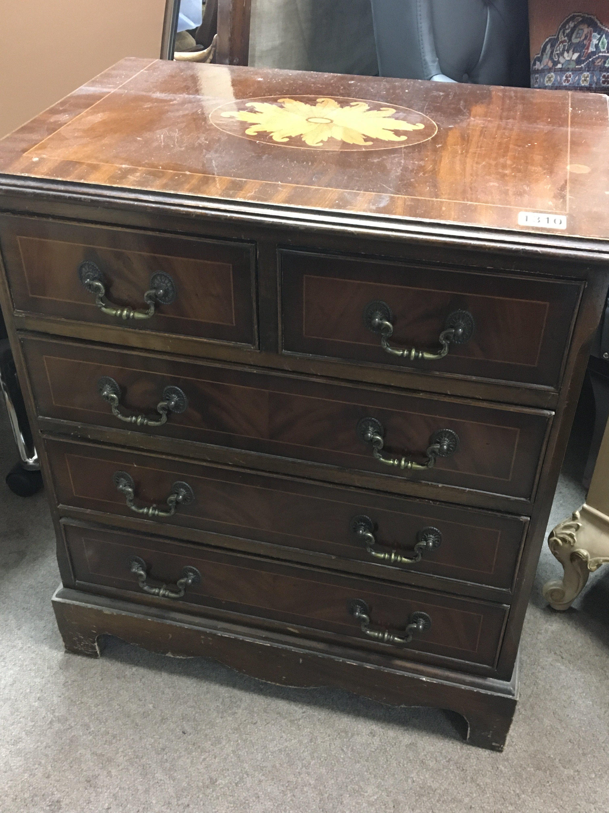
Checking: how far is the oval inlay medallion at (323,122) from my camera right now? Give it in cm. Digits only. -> 118.1
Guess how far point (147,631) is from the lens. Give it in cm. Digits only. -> 133.0
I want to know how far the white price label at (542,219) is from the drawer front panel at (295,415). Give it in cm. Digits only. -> 30.1
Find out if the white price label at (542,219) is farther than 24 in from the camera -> Yes.
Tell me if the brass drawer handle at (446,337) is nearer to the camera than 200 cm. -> Yes.
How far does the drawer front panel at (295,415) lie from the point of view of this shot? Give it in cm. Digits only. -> 111.9
